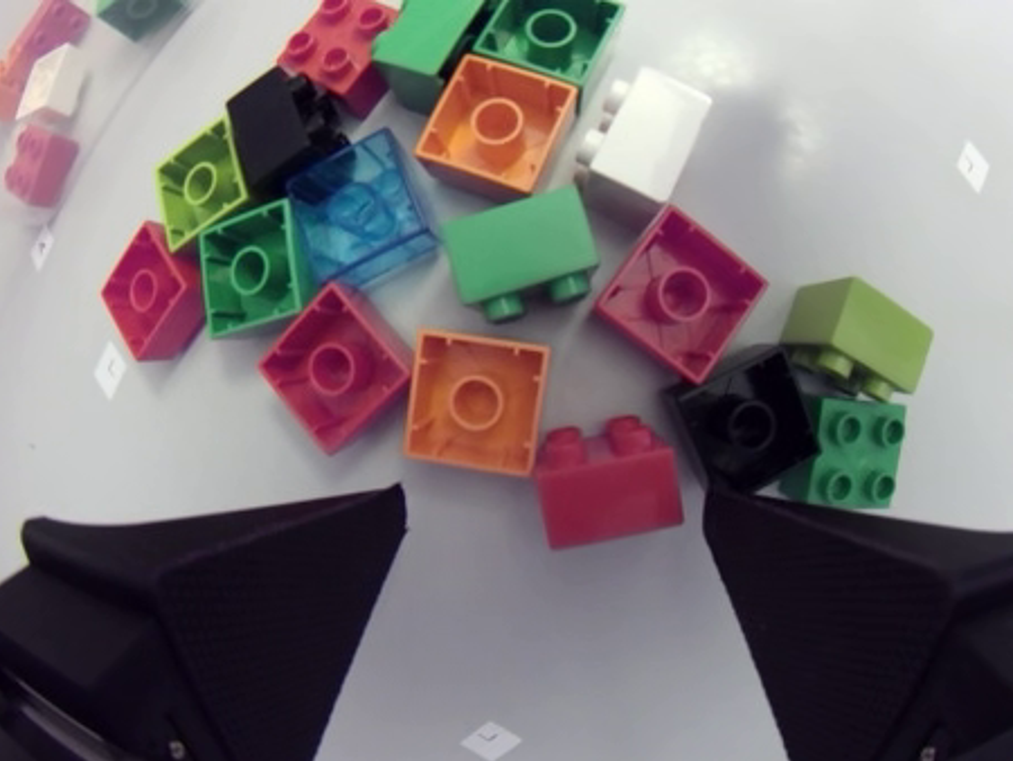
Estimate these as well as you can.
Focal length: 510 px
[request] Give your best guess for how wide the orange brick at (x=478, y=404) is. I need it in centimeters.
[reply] 3.1 cm
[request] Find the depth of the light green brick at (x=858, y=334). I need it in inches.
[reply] 4.3 in
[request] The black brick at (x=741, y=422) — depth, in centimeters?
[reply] 12.6 cm
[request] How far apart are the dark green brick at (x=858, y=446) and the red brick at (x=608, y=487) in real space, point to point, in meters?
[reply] 0.074 m
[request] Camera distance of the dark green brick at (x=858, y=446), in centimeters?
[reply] 12.3 cm
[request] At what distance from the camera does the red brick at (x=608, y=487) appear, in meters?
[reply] 0.111 m
